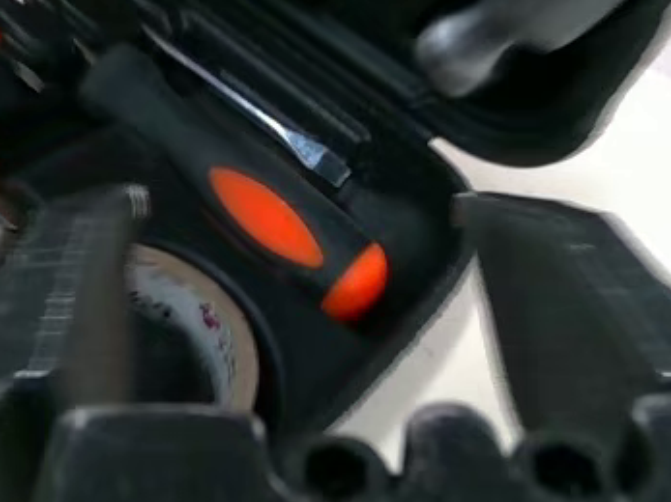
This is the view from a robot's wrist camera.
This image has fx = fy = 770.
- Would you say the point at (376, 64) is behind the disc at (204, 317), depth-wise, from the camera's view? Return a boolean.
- True
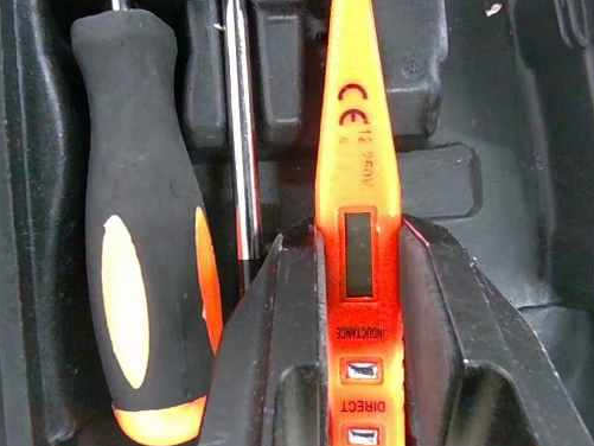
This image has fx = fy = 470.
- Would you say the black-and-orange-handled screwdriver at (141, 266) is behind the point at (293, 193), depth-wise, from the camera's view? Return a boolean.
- False
